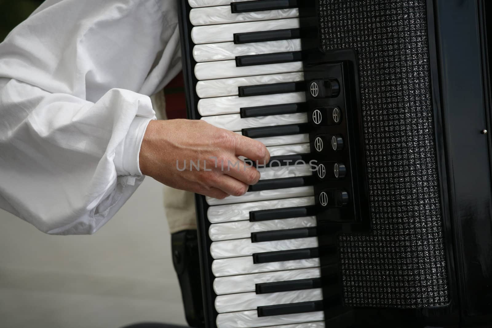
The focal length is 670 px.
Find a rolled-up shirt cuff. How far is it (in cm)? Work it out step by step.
Position in the image: (131, 148)
Opposite edges: (122, 175), (140, 116)
Size in pixels = √((140 − 122)² + (175 − 116)²) = 62 px
Real size ≈ 6.9 cm
Depth = focal length × real size ÷ size in pixels = 670 × 6.9 ÷ 62 = 74.6 cm
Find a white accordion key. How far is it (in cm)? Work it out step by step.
Position in the image: (236, 17)
Opposite edges: (189, 17), (299, 13)
Size in pixels = √((299 − 189)² + (17 − 13)²) = 110 px
Real size ≈ 12.4 cm
Depth = focal length × real size ÷ size in pixels = 670 × 12.4 ÷ 110 = 75.5 cm
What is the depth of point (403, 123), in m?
0.707
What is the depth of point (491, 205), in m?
0.724
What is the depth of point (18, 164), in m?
0.794
